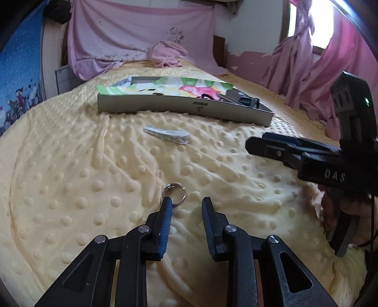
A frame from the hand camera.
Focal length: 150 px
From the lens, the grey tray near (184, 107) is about 23 centimeters away.
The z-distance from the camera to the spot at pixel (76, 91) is 29 centimeters.
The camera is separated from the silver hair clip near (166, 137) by 17 centimeters.
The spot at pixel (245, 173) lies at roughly 15 centimeters from the camera.
